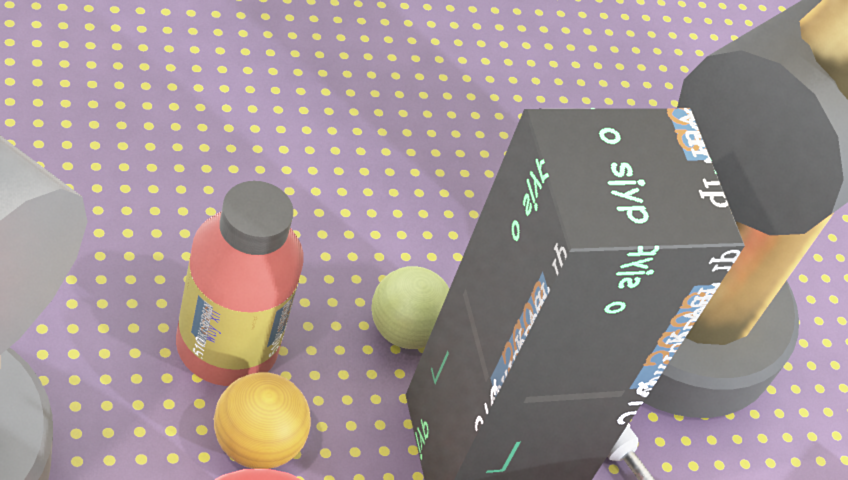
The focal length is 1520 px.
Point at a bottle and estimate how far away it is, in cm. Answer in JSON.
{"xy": [240, 285], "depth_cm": 64.9}
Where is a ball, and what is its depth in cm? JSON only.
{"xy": [262, 420], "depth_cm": 65.5}
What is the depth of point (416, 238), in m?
0.786
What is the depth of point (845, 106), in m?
0.600
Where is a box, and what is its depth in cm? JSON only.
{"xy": [571, 294], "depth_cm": 55.3}
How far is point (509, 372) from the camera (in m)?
0.591
